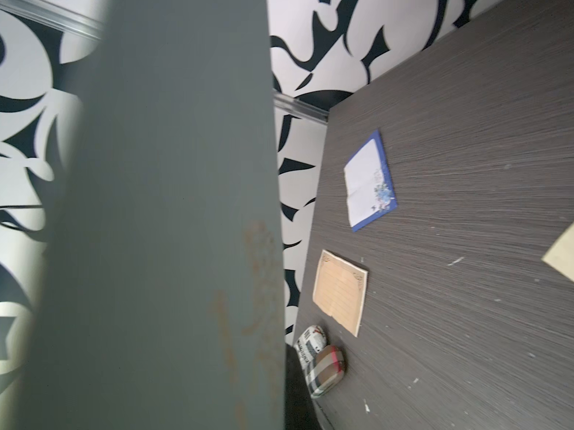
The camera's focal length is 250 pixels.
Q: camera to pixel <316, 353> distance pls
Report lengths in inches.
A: 21.6 in
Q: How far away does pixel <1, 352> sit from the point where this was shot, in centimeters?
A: 53.9 cm
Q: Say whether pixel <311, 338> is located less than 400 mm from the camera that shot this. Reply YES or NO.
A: NO
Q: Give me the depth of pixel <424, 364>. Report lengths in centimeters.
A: 34.6 cm
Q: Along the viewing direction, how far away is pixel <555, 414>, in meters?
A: 0.225 m
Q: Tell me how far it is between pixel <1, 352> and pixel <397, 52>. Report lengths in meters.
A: 1.030 m
